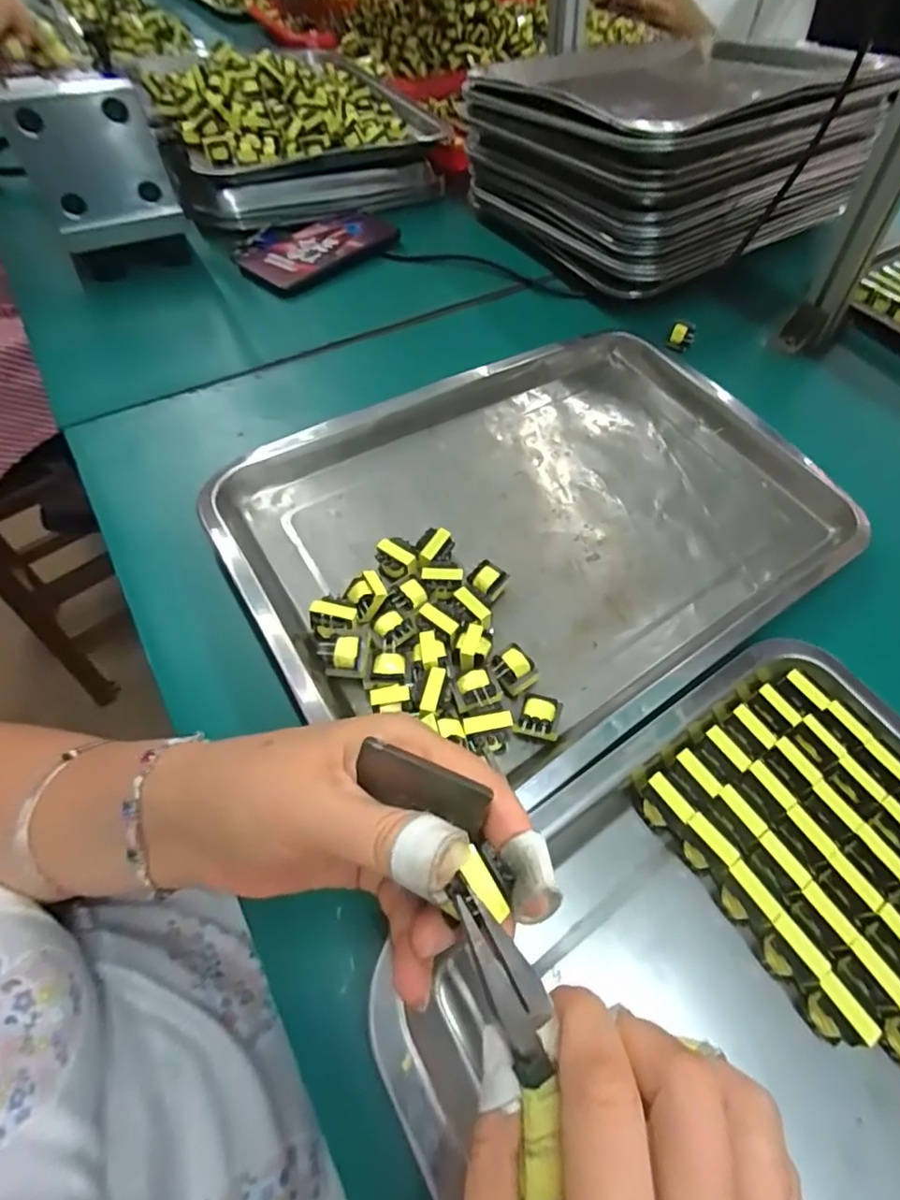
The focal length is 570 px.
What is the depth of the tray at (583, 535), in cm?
39.1
